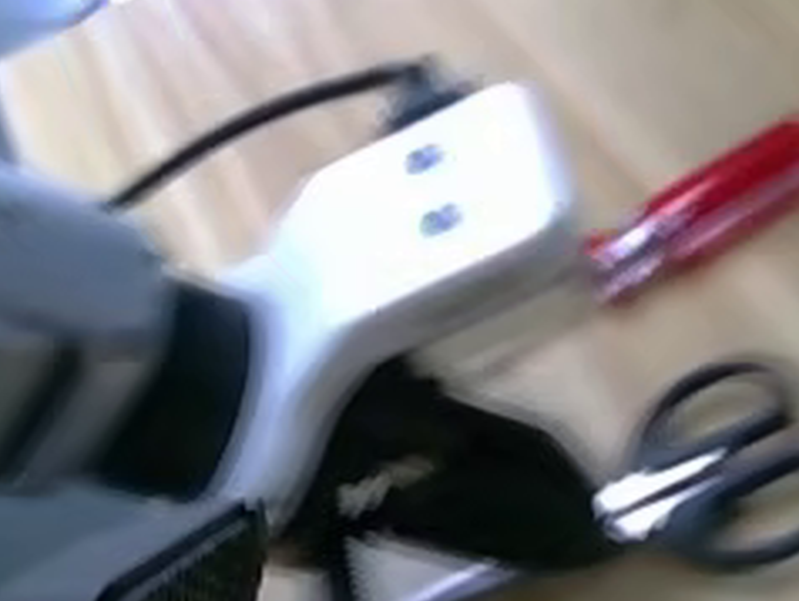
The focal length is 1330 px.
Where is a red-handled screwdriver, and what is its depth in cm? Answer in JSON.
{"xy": [773, 172], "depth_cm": 41.5}
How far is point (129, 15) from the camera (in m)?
0.573
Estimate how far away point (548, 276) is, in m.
0.258
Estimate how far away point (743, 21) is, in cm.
47.4
